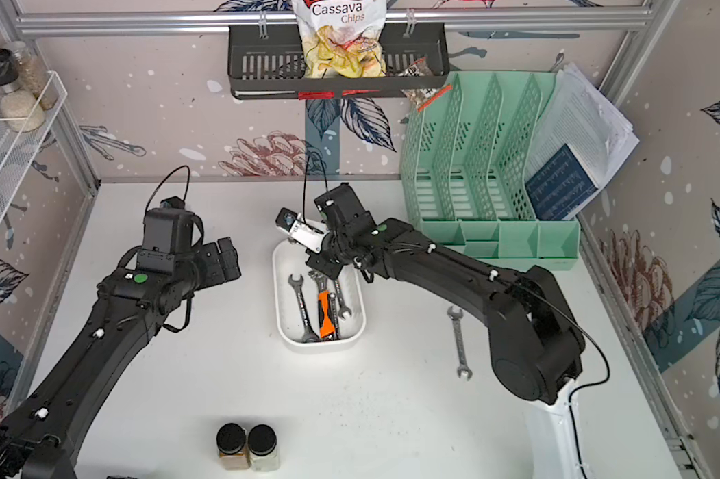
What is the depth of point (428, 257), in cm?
64.8
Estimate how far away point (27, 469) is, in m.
0.40
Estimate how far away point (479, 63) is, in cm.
106.8
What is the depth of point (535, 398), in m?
0.55
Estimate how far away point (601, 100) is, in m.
0.96
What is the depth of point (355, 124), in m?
1.19
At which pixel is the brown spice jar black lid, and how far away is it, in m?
(231, 438), 0.750 m
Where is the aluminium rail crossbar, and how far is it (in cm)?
(557, 20), 95.4 cm
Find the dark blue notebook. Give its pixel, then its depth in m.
(562, 183), 1.041 m
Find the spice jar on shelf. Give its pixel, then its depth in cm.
(22, 111), 84.5 cm
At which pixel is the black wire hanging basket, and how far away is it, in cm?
(265, 61), 96.4 cm
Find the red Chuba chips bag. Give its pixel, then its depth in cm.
(342, 24), 85.8 cm
